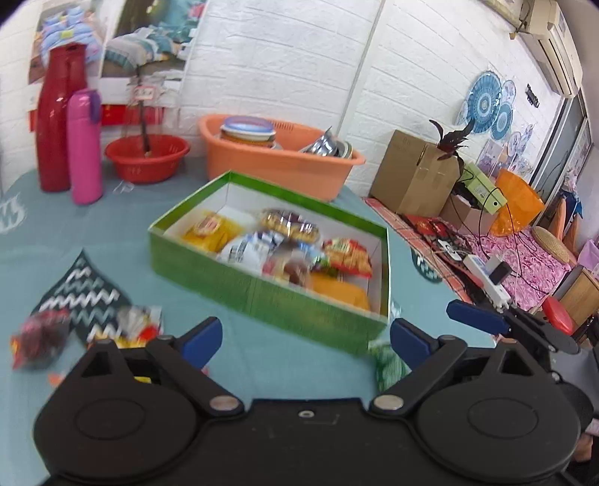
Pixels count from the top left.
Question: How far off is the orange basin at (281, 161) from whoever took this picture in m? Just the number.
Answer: 0.453

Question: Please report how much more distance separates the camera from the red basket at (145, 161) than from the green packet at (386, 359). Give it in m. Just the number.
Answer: 0.138

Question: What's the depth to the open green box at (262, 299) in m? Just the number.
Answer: 0.285

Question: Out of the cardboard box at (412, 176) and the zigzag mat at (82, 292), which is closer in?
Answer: zigzag mat

